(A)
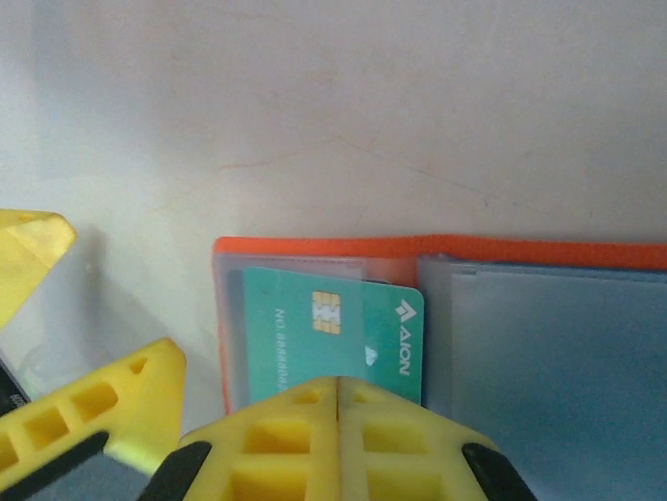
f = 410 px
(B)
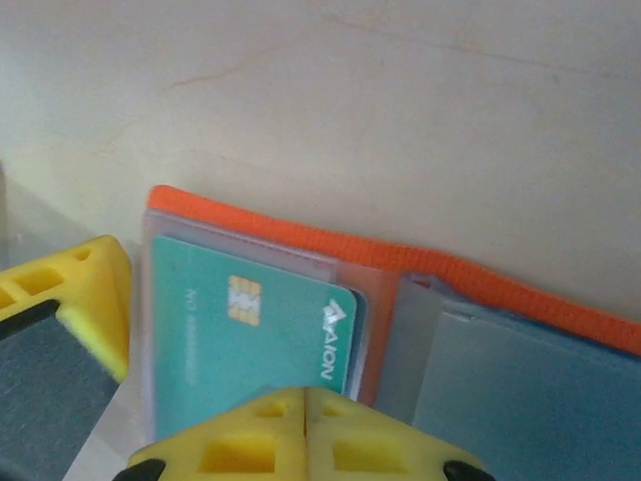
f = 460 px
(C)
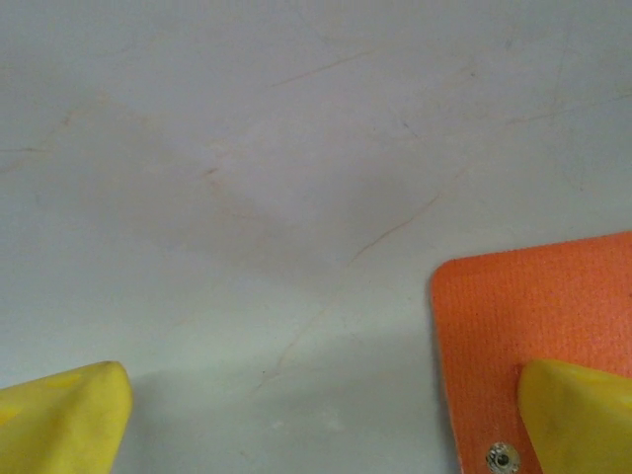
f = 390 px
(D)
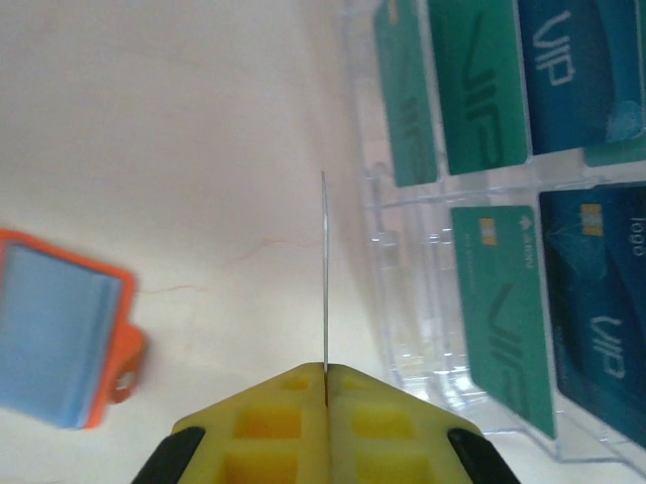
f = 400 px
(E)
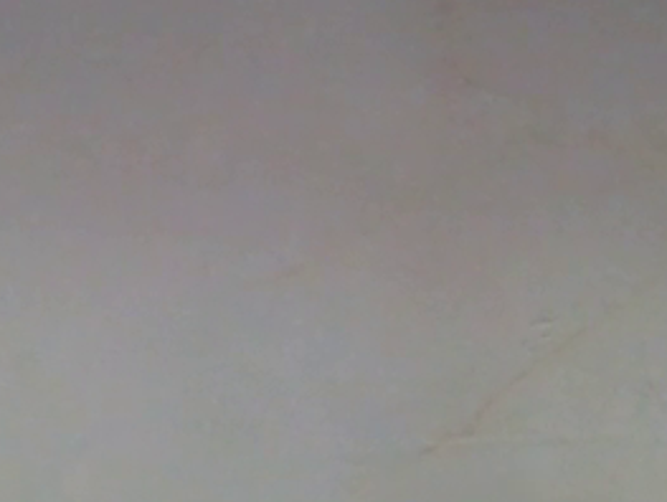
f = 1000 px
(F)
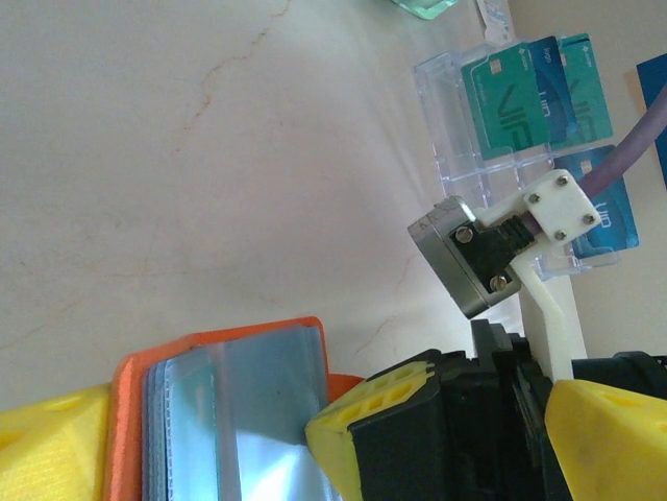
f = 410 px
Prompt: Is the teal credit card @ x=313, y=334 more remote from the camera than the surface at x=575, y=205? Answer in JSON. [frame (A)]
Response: {"estimate": true}

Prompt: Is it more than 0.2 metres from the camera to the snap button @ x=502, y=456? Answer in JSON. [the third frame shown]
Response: {"estimate": false}

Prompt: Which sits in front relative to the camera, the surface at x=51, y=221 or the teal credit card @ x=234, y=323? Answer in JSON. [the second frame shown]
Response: {"estimate": "teal credit card @ x=234, y=323"}

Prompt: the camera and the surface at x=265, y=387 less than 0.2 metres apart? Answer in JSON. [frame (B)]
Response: {"estimate": true}

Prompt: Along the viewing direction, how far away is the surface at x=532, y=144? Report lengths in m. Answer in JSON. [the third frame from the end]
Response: {"estimate_m": 0.137}

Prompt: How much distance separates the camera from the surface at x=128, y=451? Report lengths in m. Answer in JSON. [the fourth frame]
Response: {"estimate_m": 0.239}

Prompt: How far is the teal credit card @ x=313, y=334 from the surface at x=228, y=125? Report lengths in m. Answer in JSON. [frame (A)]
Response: {"estimate_m": 0.075}

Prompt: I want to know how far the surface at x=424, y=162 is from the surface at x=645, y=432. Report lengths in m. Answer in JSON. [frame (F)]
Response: {"estimate_m": 0.280}

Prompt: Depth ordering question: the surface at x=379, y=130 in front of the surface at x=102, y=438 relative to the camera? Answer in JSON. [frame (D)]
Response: {"estimate": true}

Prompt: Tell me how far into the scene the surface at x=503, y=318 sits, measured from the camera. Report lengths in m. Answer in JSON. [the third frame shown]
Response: {"estimate_m": 0.099}

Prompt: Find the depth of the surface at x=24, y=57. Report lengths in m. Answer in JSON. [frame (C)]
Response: {"estimate_m": 0.104}

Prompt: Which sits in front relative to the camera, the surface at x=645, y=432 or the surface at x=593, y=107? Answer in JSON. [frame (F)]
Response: {"estimate": "surface at x=645, y=432"}

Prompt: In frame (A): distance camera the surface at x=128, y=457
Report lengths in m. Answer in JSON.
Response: {"estimate_m": 0.105}

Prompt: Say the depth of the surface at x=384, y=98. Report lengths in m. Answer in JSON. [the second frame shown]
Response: {"estimate_m": 0.089}

